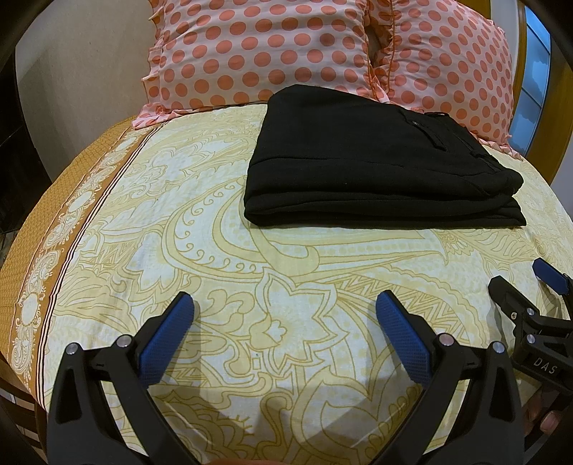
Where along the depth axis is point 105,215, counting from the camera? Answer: 15.2 cm
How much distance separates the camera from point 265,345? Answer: 9.2 cm
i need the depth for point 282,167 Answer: 13.4 cm
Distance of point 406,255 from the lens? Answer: 12.3 cm
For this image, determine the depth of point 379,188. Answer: 12.8 cm
